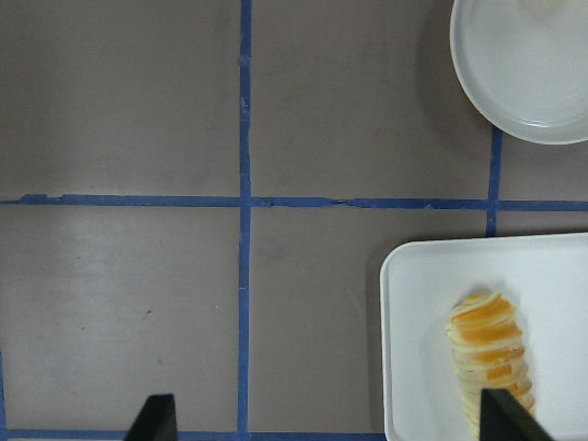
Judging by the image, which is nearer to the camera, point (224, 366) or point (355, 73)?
point (355, 73)

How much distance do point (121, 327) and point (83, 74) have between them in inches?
9.61

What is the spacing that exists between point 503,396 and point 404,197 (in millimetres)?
351

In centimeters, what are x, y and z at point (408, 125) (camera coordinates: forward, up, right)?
(47.0, 9.0, 10.8)

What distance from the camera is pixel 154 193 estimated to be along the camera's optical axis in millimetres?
476

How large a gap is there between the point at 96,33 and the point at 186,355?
318mm

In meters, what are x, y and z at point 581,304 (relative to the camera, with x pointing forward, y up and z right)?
(0.492, -0.083, 0.283)

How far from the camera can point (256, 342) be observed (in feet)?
1.626

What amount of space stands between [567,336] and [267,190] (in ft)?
1.086

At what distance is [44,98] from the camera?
0.463 metres

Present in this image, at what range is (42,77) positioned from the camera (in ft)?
1.513

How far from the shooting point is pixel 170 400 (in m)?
0.142

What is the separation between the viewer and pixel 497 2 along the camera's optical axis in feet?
1.480

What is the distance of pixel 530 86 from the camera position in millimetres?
462

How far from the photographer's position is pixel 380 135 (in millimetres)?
471

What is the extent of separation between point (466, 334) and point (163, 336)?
0.291 metres

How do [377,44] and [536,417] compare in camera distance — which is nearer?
[377,44]

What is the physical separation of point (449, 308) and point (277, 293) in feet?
0.558

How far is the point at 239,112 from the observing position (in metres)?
0.467

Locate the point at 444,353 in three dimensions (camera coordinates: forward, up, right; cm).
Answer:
(49.7, -13.2, 14.9)
